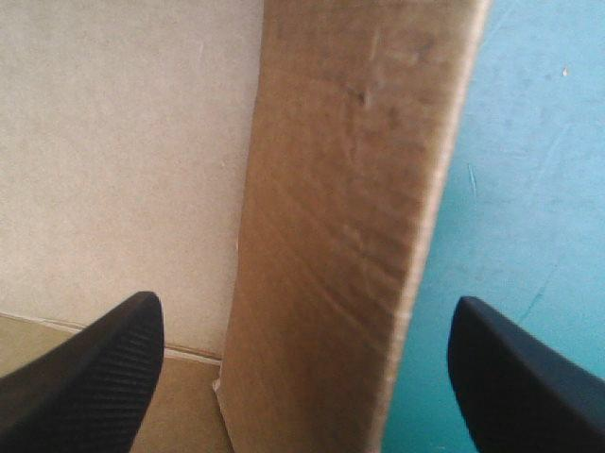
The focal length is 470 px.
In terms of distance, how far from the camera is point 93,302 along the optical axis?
0.698 feet

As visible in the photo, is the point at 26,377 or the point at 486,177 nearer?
the point at 26,377

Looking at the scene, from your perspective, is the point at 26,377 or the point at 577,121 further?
the point at 577,121

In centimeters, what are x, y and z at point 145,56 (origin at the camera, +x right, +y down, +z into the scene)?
(-6.1, -5.8, 18.3)

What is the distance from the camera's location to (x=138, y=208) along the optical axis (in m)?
0.20

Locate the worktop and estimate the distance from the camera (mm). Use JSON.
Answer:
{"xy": [529, 189], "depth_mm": 175}

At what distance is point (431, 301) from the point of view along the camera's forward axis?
0.19 metres

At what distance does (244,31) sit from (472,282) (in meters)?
0.13

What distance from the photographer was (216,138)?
0.612 feet

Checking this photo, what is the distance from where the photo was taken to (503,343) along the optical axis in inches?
3.72

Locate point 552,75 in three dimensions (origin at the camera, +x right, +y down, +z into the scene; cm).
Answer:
(8.8, -4.5, 16.5)

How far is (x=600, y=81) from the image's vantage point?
0.16 meters

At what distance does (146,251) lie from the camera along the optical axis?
0.666 feet

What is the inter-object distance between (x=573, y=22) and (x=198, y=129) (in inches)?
5.51

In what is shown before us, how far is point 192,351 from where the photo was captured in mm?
211

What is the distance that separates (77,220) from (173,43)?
87 millimetres

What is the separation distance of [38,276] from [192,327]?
2.93 inches
